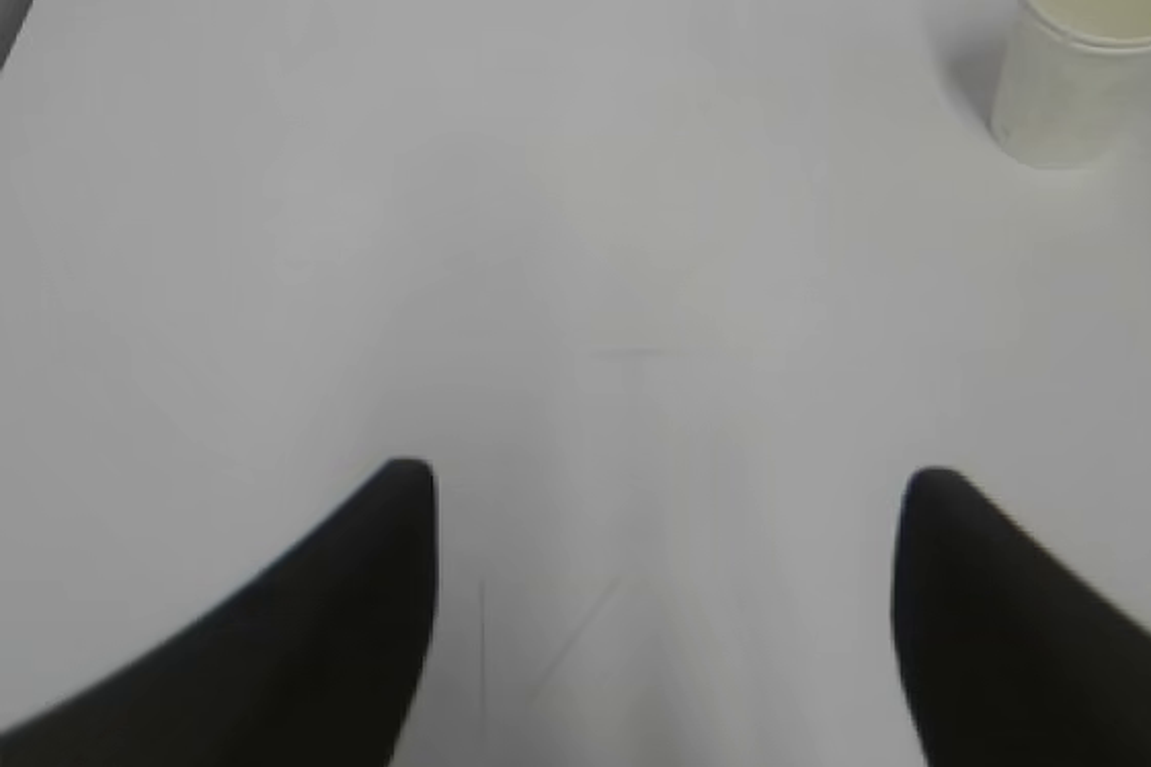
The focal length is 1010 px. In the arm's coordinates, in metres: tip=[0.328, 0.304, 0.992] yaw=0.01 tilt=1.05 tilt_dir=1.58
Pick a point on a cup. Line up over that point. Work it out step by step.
Cup: pixel (1104, 3)
Where the gripper would land: below the picture
Error right in the picture ≈ 0.180 m
Error up in the picture ≈ 0.290 m
Picture right, in the arm's axes = (cos(yaw), sin(yaw)) = (cos(0.01), sin(0.01)) = (1.000, 0.010)
Picture up, in the arm's axes = (-sin(yaw), cos(yaw)) = (-0.010, 1.000)
Move = error right · picture right + error up · picture up = 0.180 · (1.000, 0.010) + 0.290 · (-0.010, 1.000) = (0.177, 0.292) m
New position = tip + move = (0.328, 0.304) + (0.177, 0.292) = (0.505, 0.596) m
Length of the move = √(0.177² + 0.292²) = 0.341 m
Lined up to begin with (within 0.02 m)? 0.341 ≥ 0.02, so no
